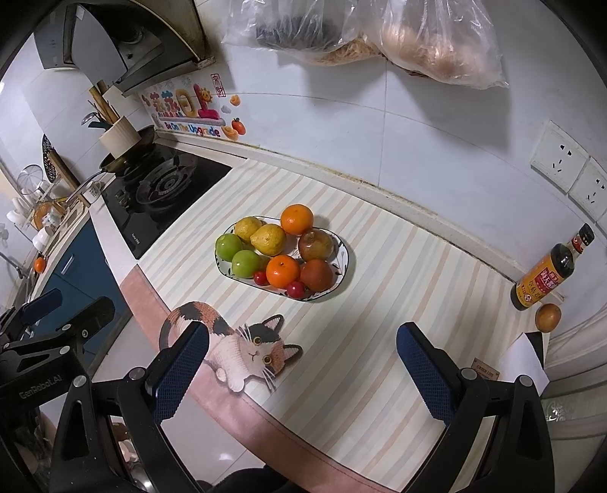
i wonder if the brown fruit near (x=317, y=276) is wider than 33 millimetres
=> Yes.
